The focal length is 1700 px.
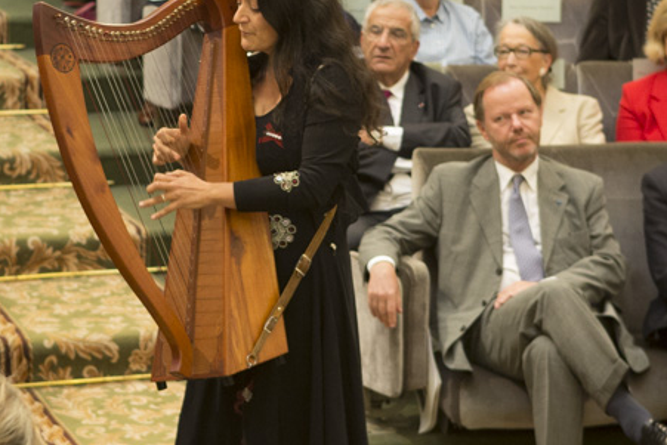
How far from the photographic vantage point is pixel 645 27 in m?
5.53

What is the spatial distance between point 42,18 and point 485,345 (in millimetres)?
2027

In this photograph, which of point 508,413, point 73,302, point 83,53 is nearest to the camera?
point 83,53

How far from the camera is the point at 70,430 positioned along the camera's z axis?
426 cm

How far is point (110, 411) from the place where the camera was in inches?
174

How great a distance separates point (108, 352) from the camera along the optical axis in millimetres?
4605

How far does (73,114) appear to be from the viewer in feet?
7.75

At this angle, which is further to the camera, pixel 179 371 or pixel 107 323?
pixel 107 323

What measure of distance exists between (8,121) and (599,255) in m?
2.54

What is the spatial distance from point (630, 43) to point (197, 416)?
9.37 feet

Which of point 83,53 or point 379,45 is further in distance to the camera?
point 379,45

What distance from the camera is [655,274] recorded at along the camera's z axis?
4261 millimetres

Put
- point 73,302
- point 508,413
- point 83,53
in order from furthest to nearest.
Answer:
1. point 73,302
2. point 508,413
3. point 83,53

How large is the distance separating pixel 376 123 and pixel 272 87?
19 centimetres

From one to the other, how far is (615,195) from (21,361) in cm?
163

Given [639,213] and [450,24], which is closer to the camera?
[639,213]

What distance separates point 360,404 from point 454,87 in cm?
180

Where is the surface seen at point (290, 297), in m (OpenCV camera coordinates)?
(-0.08, 0.13, 3.04)

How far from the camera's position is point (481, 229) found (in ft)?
13.8

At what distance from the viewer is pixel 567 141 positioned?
15.9 ft

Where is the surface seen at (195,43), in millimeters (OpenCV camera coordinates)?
(-396, -516, 4864)

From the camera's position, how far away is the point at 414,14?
4817 mm

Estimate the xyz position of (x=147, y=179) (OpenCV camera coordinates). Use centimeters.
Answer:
(-60, -14, 547)
